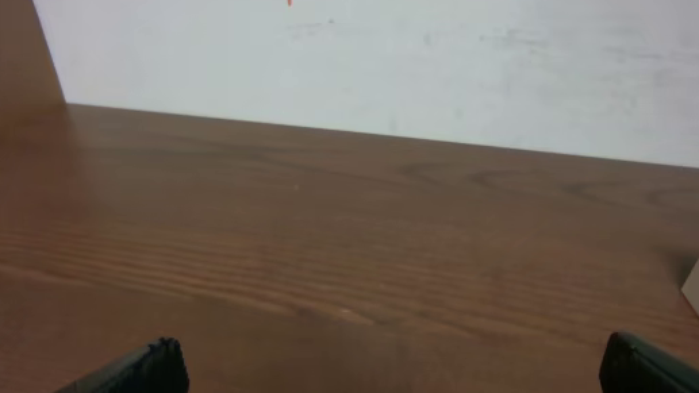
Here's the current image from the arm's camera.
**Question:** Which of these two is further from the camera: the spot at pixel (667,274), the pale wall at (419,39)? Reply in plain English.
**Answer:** The pale wall at (419,39) is further away.

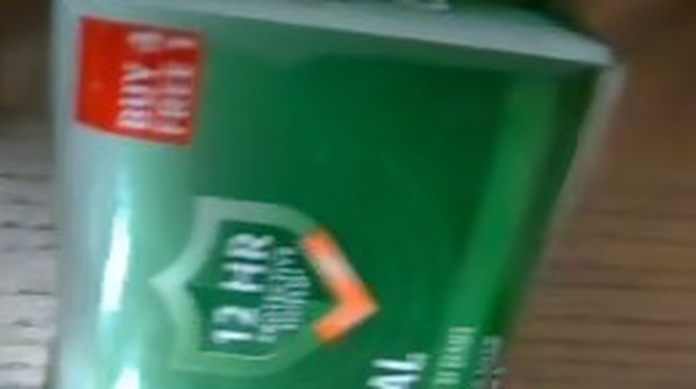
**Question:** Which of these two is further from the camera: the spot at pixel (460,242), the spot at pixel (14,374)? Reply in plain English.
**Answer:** The spot at pixel (14,374) is further away.

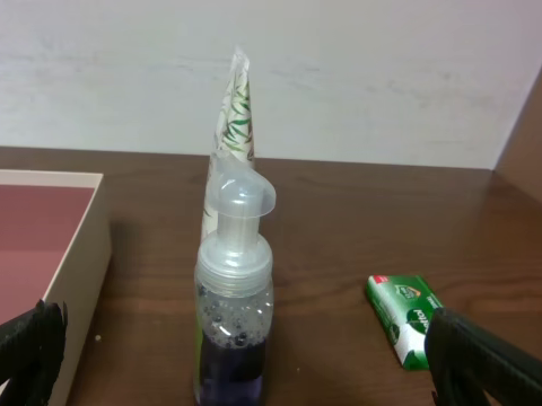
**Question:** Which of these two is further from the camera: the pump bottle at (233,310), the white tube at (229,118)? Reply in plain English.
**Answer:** The white tube is further away.

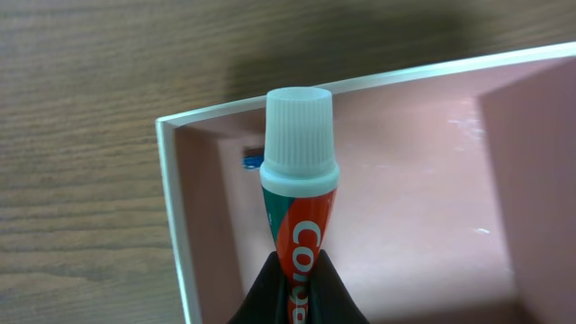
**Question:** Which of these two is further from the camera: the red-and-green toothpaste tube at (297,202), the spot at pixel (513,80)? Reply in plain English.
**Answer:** The spot at pixel (513,80) is further away.

